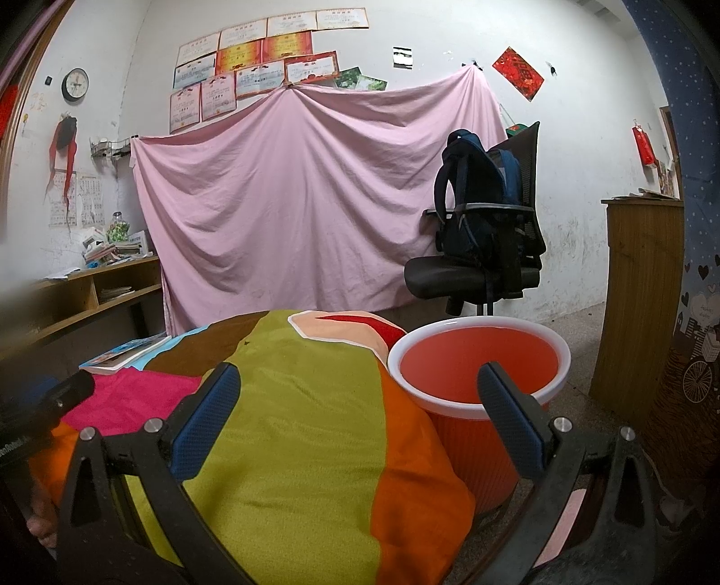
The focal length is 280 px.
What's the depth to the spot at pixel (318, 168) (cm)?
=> Estimated at 115.9 centimetres.
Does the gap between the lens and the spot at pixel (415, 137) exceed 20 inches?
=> yes
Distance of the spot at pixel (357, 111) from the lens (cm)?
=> About 110.8 centimetres.
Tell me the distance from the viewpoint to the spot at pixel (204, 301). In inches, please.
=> 45.8 inches from the camera.
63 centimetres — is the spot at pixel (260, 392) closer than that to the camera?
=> yes
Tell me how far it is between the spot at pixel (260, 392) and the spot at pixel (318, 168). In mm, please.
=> My estimate is 1114 millimetres.
